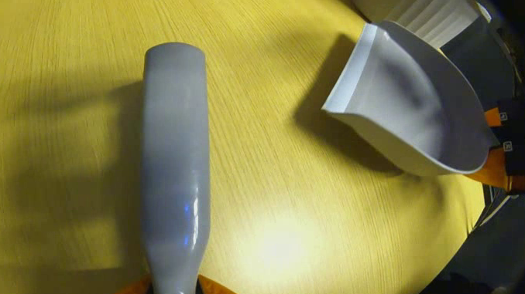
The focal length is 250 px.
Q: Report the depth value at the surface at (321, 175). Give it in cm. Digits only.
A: 21.4
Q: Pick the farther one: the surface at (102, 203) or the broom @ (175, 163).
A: surface at (102, 203)
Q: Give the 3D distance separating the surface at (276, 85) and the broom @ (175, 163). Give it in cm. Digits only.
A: 14.7
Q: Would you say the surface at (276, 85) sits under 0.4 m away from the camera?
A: Yes
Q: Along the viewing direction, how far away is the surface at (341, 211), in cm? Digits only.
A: 21.3
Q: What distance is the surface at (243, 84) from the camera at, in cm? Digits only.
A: 21.1
